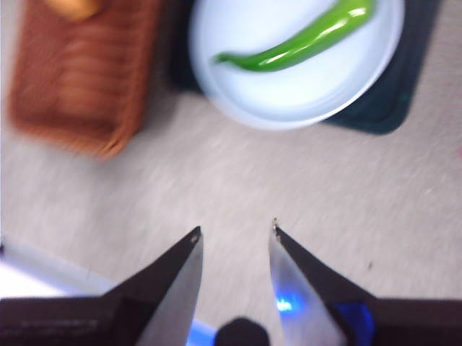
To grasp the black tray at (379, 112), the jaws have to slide right.
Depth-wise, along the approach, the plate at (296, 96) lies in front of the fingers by 0.225 metres.
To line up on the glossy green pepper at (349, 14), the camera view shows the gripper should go up.
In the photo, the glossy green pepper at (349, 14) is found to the right of the gripper.
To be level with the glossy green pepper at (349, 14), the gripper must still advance 0.203 metres.
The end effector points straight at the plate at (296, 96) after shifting 0.062 metres to the right and 0.023 metres up.
